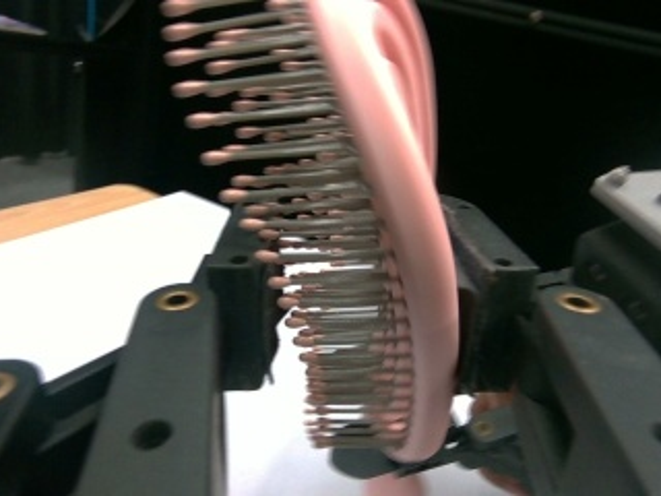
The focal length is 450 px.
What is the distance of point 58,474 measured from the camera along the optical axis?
61mm

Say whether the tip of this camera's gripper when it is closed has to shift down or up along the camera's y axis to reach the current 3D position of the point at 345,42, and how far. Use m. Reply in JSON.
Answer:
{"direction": "up", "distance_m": 0.037}

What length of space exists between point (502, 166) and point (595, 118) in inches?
7.75

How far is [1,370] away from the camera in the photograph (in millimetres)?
61

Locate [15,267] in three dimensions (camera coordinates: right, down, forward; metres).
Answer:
(-0.254, 0.016, 0.352)

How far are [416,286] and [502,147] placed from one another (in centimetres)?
102.5

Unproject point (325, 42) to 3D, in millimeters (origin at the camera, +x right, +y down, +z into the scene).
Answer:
(-1, -31, 68)

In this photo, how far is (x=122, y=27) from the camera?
123.3 cm

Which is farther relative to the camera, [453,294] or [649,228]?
[649,228]

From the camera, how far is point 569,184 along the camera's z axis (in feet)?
3.169

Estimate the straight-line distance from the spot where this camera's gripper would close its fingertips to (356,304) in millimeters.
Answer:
24

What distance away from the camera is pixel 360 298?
0.291ft

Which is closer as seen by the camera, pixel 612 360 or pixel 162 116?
pixel 612 360

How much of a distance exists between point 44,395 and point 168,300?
0.88 inches

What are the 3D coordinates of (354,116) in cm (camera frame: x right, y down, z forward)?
(0.4, -2.0, 6.9)

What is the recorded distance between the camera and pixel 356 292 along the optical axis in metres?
0.088

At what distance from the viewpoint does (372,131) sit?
2.69 inches

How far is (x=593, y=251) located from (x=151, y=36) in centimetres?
137.1

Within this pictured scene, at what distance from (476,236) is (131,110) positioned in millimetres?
1454

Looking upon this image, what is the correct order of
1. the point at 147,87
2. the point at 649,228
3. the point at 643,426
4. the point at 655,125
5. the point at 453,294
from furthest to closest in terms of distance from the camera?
1. the point at 147,87
2. the point at 655,125
3. the point at 649,228
4. the point at 453,294
5. the point at 643,426

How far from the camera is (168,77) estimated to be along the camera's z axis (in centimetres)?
134.0

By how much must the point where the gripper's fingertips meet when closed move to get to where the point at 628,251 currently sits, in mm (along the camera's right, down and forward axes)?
(99, -5, 49)

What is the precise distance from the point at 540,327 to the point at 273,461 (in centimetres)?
22.1

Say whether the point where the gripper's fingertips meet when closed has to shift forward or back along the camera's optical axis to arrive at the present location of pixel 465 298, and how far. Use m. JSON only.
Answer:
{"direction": "back", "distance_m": 0.028}

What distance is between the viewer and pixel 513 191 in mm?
1019

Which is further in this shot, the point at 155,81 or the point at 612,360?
the point at 155,81

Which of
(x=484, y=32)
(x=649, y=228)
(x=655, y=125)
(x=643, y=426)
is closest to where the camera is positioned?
(x=643, y=426)
